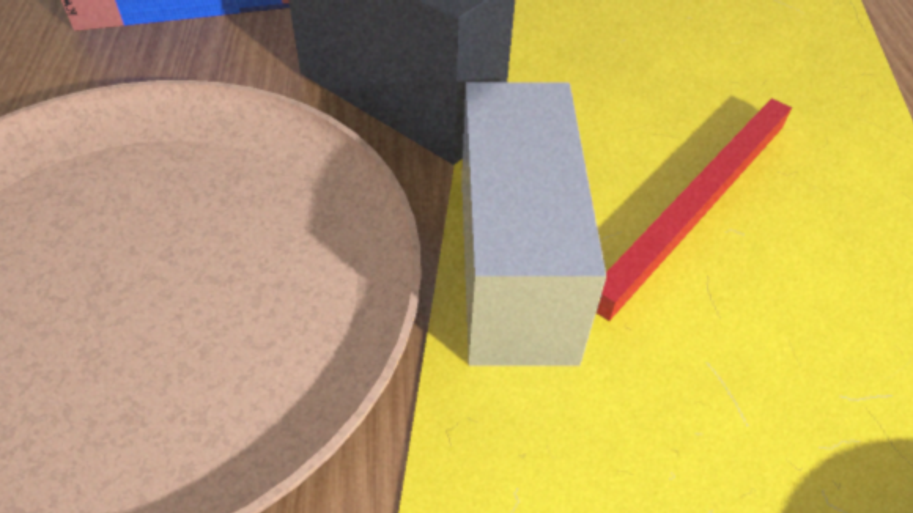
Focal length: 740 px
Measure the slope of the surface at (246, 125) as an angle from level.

approximately 22 deg

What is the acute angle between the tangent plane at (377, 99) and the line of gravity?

approximately 0 deg

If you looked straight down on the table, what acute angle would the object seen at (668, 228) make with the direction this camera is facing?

approximately 38 deg

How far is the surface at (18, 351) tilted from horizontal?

approximately 0 deg

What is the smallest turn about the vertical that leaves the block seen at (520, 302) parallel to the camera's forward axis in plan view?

approximately 3 deg

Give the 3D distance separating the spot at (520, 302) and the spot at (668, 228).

approximately 10.4 centimeters

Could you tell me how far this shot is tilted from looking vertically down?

approximately 41 deg

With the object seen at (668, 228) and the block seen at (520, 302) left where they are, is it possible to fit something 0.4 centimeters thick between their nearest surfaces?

yes

